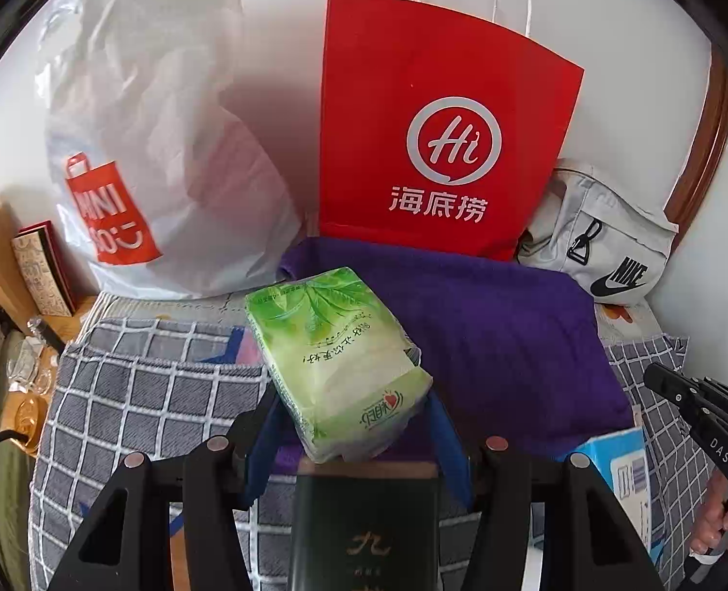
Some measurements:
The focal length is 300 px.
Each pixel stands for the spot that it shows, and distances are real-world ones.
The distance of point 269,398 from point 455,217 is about 10 in.
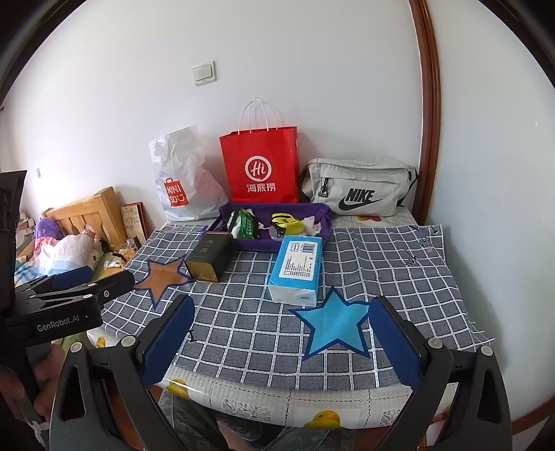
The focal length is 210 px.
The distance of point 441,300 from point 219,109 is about 34 in.
